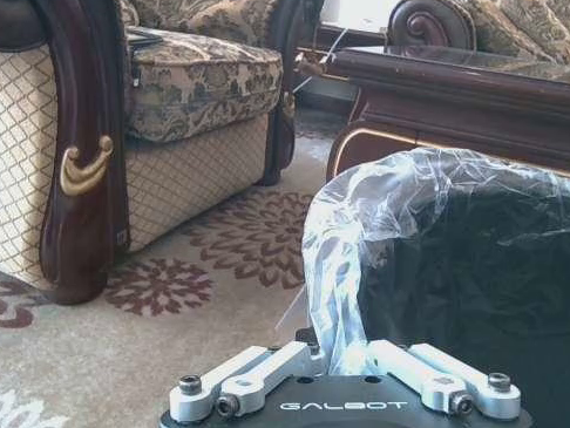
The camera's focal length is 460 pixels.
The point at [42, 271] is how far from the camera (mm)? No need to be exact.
787 millimetres

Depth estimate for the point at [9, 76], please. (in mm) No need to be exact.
706 millimetres

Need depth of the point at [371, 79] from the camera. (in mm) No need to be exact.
590 millimetres

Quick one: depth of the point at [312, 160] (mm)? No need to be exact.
1866 millimetres

